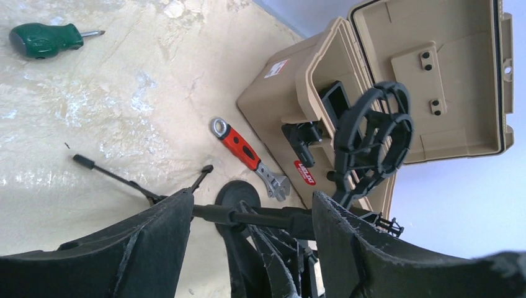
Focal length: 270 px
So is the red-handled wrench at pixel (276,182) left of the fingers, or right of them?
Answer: Right.
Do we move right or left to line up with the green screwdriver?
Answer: Pretty sure it's left.
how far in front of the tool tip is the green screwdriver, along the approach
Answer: 177 mm or so.
